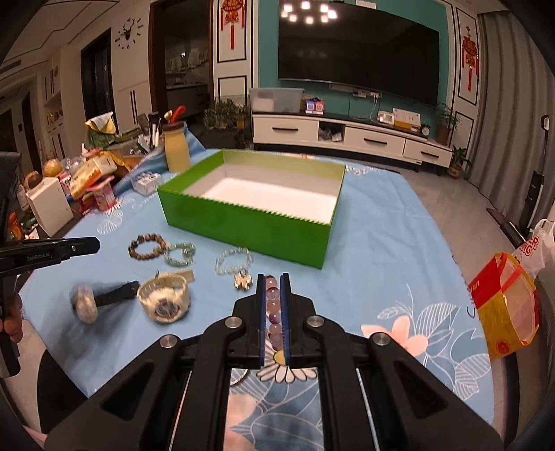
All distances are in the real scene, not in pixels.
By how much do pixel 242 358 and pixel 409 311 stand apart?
23.9 centimetres

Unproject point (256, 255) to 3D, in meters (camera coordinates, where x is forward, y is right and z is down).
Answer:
(0.295, -0.025, 0.041)

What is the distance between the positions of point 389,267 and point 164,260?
0.325m

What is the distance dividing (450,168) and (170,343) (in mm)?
2665

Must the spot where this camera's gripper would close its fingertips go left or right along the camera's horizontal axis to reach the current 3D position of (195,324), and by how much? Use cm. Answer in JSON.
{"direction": "left", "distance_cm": 8.8}

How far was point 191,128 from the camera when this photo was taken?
9.861ft

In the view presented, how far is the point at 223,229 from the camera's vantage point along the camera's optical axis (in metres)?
0.295

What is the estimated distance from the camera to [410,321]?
20.0 cm

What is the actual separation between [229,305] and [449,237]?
4.563 feet

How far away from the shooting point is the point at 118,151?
51.6 centimetres

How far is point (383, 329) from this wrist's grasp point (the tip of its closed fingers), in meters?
0.161

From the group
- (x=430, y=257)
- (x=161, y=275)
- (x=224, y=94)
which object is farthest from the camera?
(x=224, y=94)

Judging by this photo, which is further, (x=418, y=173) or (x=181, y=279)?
(x=418, y=173)

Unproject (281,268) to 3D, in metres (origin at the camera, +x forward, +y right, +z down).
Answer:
(0.276, 0.009, 0.056)

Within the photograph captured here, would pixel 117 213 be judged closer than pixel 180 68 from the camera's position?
Yes

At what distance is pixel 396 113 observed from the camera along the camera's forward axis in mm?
1688

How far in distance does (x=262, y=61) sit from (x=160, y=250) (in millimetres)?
2149

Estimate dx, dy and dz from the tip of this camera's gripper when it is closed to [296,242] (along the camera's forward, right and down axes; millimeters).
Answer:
(130, 26, -16)

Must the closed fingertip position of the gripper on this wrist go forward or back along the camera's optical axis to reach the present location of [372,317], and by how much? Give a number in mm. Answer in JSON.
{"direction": "forward", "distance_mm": 82}

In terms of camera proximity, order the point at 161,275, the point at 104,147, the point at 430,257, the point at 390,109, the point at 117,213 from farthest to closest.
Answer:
the point at 390,109
the point at 104,147
the point at 117,213
the point at 430,257
the point at 161,275

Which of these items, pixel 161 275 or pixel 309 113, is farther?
pixel 309 113

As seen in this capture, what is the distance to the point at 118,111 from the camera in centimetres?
214.9

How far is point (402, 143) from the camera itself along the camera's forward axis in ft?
5.312

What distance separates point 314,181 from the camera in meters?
0.419

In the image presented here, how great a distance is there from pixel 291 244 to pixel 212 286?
0.113 meters

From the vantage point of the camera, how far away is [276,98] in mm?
1648

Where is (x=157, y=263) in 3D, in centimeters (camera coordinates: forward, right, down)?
(27.5, -17.0, 5.5)
